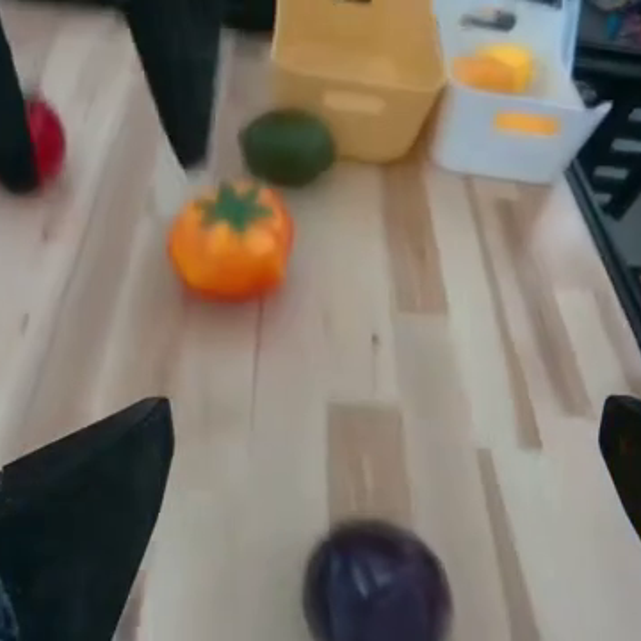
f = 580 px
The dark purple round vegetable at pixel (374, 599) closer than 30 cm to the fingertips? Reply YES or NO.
YES
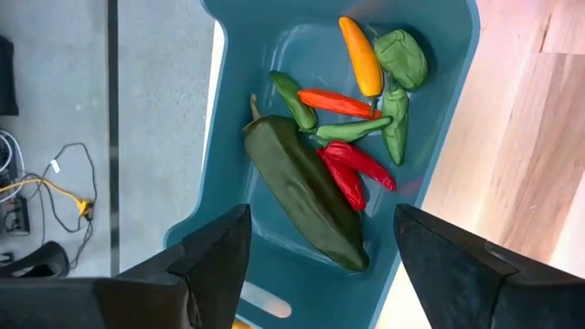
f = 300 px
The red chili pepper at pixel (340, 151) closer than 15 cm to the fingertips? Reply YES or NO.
YES
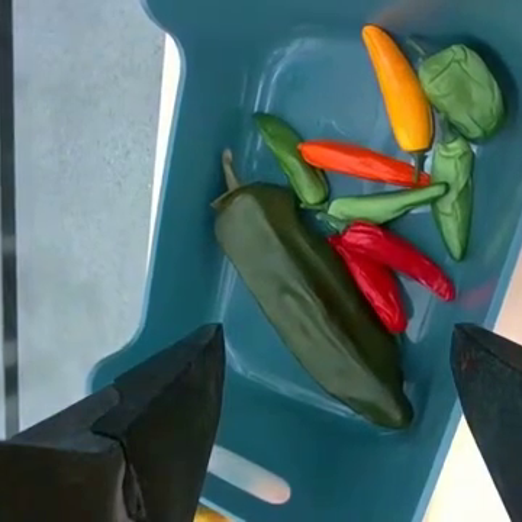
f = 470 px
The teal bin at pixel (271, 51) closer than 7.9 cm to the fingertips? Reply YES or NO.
NO
